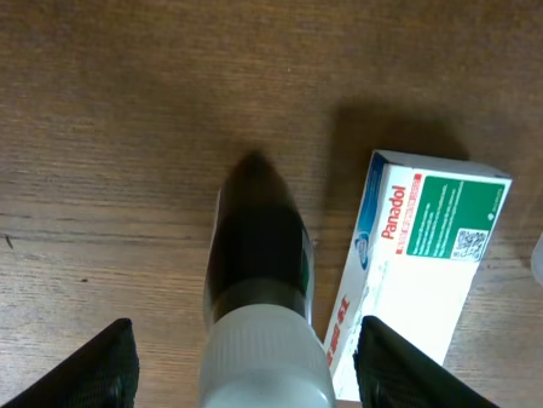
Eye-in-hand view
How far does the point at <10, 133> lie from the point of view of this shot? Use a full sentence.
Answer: The depth of the point at <10, 133> is 16.3 cm.
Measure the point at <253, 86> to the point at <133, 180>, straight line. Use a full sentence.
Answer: distance from the point at <253, 86> to the point at <133, 180> is roughly 6.8 cm
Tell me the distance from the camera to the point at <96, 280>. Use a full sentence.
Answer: The depth of the point at <96, 280> is 19.0 cm.
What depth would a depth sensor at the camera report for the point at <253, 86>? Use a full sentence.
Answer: The distance between the lens and the point at <253, 86> is 16.4 cm.
